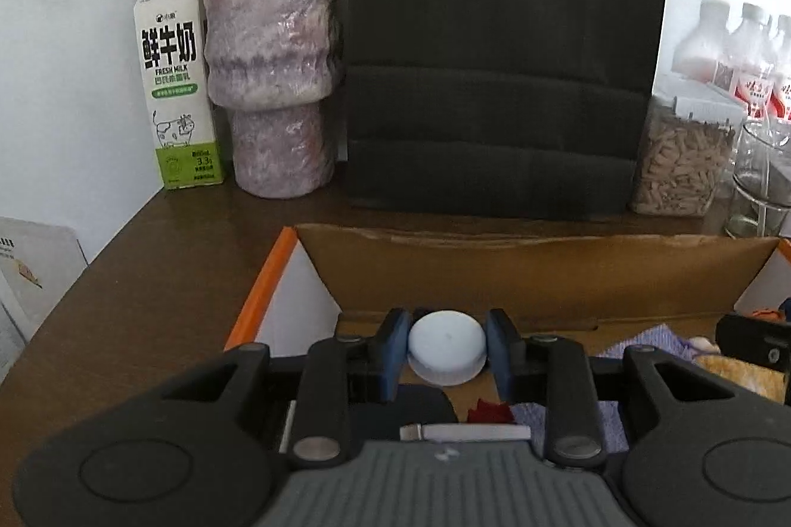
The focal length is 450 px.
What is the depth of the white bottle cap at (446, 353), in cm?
13.6
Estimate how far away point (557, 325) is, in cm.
27.8
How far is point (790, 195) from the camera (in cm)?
36.8
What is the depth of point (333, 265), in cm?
25.6
